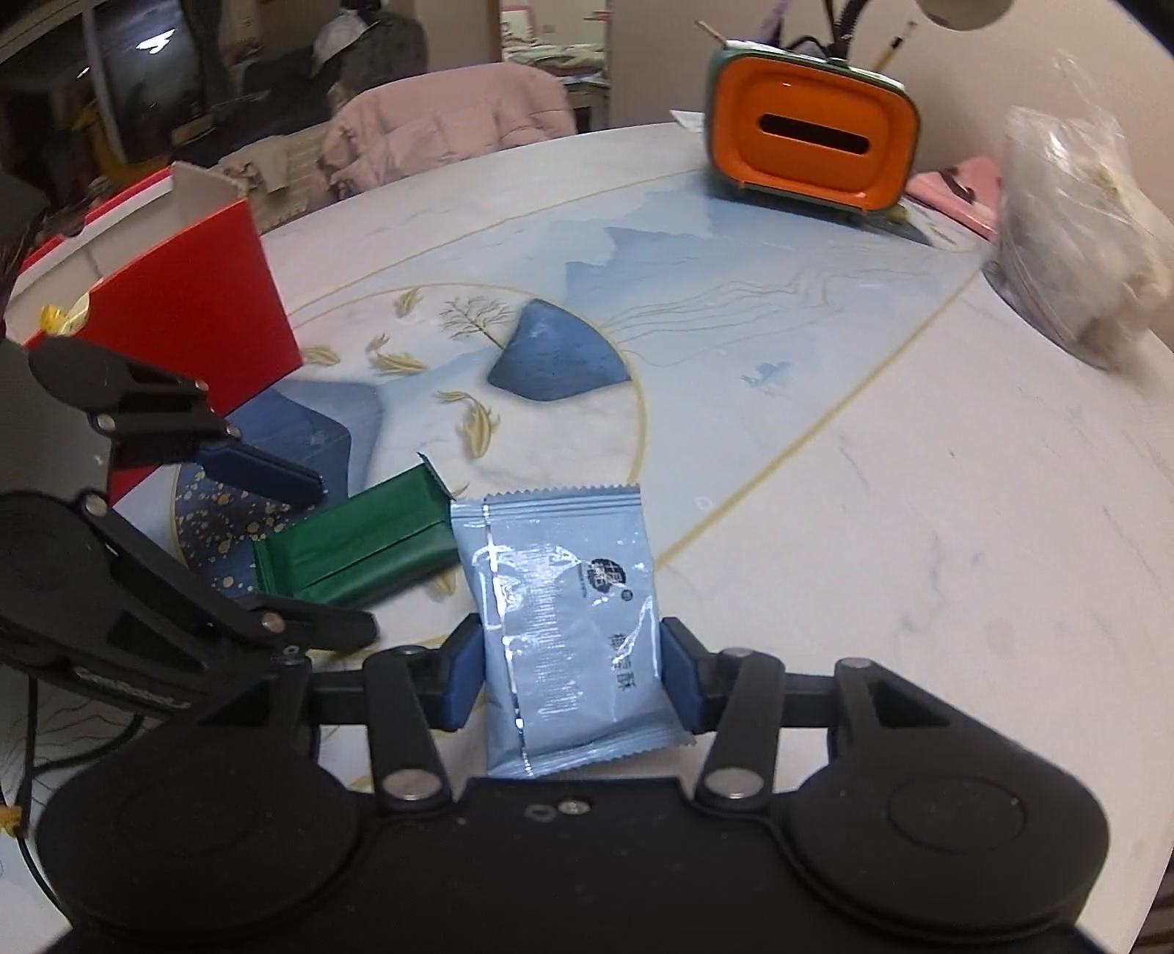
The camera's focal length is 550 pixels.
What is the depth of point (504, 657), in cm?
13.0
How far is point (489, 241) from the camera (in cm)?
36.7
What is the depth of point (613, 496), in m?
0.156
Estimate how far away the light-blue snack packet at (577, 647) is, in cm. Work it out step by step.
Real span ≈ 7.5 cm
Opposite edges: (555, 488), (594, 763)
Span in pixels = √((594 - 555)² + (763 - 488)²) = 278 px
Depth = focal length · real span / span in pixels = 550 · 7.5 / 278 = 14.8 cm
